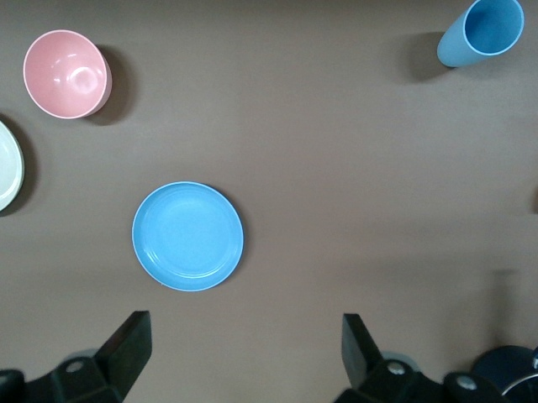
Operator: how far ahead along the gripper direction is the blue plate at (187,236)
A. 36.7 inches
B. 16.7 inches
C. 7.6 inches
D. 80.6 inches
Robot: B. 16.7 inches
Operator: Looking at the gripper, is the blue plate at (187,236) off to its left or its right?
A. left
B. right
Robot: A. left
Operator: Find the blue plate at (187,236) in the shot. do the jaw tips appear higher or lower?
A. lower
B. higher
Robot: A. lower
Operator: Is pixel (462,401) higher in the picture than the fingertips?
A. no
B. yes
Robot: A. no
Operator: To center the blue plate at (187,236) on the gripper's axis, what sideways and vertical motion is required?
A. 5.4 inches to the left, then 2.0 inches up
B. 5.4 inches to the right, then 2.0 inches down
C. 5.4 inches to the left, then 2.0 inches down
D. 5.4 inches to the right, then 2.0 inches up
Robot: C. 5.4 inches to the left, then 2.0 inches down
